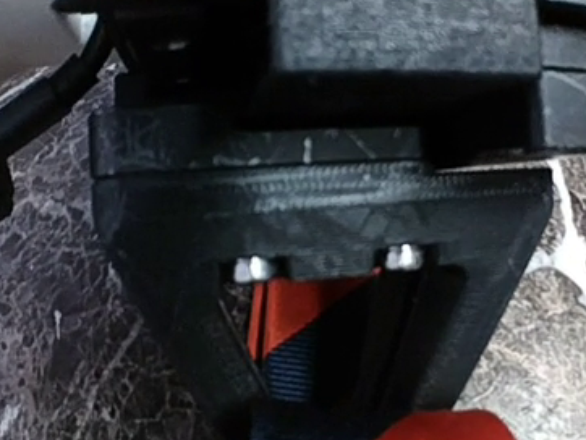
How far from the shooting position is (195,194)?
6.8 cm

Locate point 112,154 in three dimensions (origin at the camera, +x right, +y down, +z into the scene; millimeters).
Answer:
(-22, -8, 66)

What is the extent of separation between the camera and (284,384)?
0.120 metres

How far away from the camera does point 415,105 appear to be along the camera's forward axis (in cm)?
6.1

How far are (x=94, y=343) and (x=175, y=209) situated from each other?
3.30 inches

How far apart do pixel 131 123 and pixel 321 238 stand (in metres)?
0.028

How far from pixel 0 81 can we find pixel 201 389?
6.4cm

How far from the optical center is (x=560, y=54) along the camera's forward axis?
5.1cm

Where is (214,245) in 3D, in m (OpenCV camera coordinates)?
(-0.010, 0.003, 0.070)

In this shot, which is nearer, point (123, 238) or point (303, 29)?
point (303, 29)

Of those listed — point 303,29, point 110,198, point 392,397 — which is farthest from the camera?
point 392,397

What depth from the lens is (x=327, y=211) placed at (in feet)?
0.235

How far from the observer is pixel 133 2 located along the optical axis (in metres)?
0.045

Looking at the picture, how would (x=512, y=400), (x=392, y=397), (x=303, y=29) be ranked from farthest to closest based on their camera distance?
(x=512, y=400)
(x=392, y=397)
(x=303, y=29)

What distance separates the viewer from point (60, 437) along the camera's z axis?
11.9 cm

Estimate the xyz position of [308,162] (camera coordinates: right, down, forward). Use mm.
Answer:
(2, -7, 71)

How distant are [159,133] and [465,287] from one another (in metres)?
0.049

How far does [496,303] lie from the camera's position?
82 millimetres

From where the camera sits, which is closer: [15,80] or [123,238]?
[123,238]

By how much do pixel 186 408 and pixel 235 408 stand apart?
0.160 feet

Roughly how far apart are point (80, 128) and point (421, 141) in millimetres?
146

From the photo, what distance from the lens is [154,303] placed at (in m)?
0.072

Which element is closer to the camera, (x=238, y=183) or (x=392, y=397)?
(x=238, y=183)
